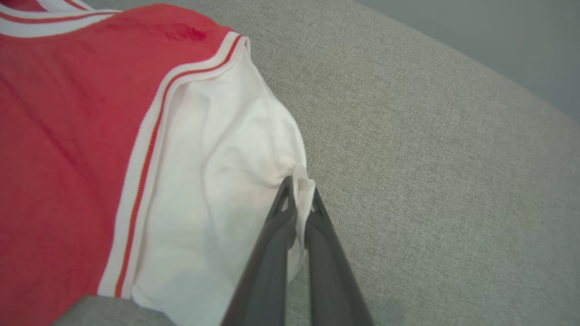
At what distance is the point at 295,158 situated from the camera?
0.122 metres

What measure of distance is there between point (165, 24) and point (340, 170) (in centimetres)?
14.7

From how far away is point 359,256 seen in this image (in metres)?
0.140

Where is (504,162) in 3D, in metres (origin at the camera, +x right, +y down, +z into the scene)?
(0.175, 0.000, 0.176)

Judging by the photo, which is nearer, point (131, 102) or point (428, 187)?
point (131, 102)

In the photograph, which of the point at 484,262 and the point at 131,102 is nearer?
the point at 131,102

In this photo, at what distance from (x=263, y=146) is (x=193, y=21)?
0.094 metres

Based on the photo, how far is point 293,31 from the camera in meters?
0.186

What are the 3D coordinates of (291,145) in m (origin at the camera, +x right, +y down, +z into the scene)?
(0.001, -0.009, 0.123)

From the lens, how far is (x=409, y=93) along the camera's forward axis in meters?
0.181

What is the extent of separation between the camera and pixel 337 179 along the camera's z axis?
151mm

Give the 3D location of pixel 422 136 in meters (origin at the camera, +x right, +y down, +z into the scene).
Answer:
(0.102, -0.019, 0.170)

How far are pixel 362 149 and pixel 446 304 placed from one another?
11.4cm

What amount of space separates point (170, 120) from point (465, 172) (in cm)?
20.9

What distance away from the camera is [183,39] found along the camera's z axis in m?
0.139

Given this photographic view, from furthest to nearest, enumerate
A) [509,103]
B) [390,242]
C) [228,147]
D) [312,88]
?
[509,103]
[312,88]
[390,242]
[228,147]

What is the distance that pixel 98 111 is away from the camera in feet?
0.400

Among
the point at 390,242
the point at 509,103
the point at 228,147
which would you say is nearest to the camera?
the point at 228,147

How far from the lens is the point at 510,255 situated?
155 millimetres

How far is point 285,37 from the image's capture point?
18.1 cm

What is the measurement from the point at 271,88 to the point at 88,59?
0.375 ft

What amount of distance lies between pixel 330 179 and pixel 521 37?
393 mm

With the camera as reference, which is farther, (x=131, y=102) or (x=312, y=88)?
(x=312, y=88)
